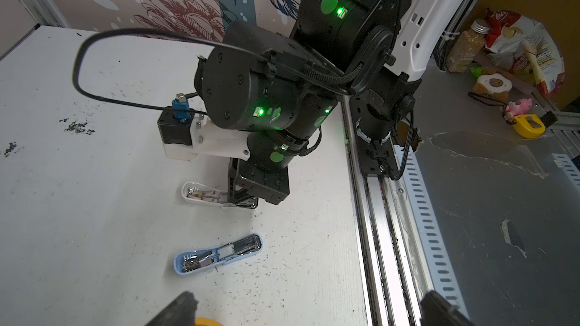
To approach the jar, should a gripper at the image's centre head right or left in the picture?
Right.

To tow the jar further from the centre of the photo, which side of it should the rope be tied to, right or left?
Right.

